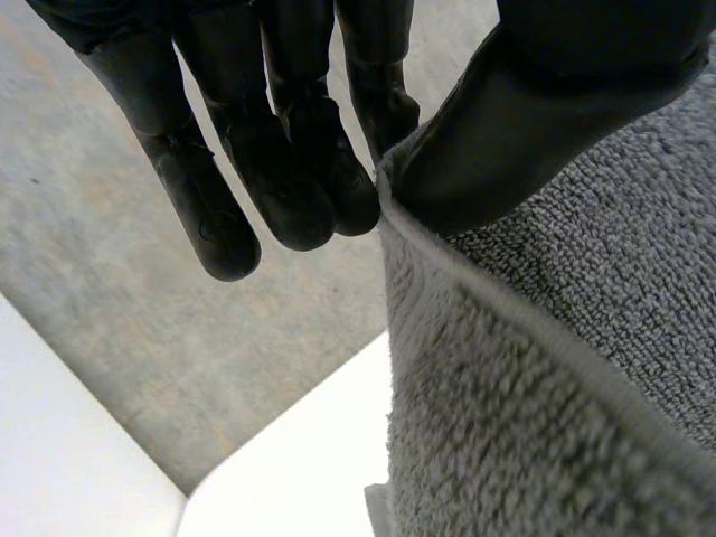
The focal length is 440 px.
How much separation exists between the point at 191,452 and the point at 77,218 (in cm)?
37.1

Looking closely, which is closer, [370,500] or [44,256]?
[370,500]

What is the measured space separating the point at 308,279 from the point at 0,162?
435 millimetres

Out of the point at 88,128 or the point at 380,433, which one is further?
the point at 88,128

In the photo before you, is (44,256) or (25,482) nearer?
(25,482)

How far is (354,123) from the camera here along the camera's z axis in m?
0.67

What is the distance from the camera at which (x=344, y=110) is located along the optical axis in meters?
0.67

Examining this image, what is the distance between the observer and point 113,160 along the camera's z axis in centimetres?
60.3

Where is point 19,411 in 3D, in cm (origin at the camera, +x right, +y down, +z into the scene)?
(-35.9, 14.7, 46.0)

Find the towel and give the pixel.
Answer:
(559, 392)

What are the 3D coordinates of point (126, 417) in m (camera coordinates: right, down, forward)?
(-0.332, 0.209, 0.624)

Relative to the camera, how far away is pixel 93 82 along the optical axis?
59.0 cm

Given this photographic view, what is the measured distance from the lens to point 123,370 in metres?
0.62

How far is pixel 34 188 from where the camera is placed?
0.58 meters

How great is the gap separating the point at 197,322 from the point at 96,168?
0.25 m

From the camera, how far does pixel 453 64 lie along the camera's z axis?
0.70m

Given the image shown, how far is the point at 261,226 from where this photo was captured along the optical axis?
64.9 cm

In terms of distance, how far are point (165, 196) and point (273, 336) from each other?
25.5 centimetres
